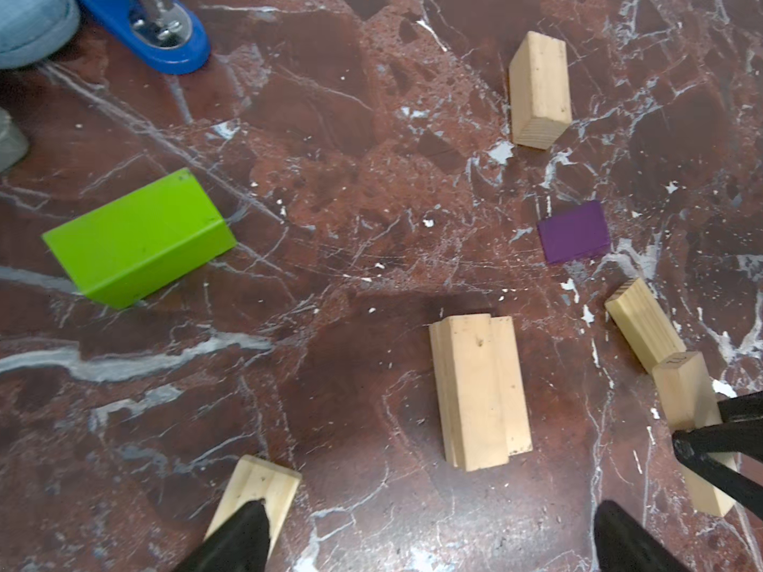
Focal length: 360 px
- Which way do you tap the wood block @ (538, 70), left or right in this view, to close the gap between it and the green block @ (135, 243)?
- left
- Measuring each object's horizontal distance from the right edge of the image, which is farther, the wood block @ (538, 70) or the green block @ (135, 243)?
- the green block
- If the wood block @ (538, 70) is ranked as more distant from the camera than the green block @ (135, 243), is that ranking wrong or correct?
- correct
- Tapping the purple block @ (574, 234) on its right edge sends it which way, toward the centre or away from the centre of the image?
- toward the centre
